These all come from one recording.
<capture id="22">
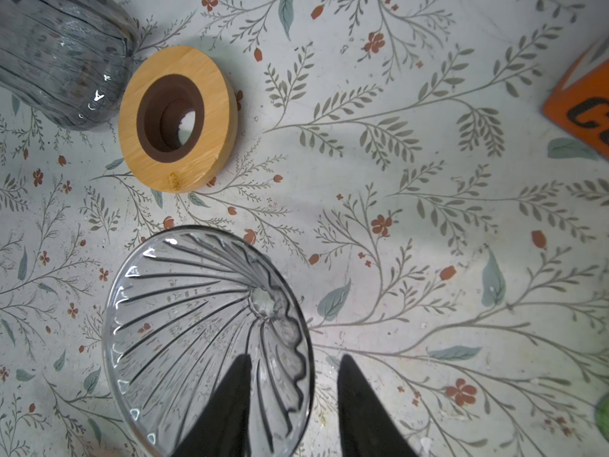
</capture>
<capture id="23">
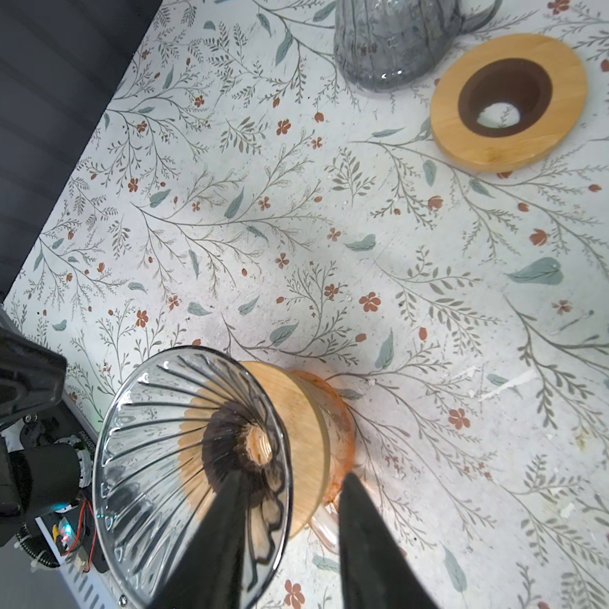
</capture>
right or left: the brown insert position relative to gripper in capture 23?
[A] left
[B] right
B

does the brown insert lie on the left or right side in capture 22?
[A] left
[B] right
A

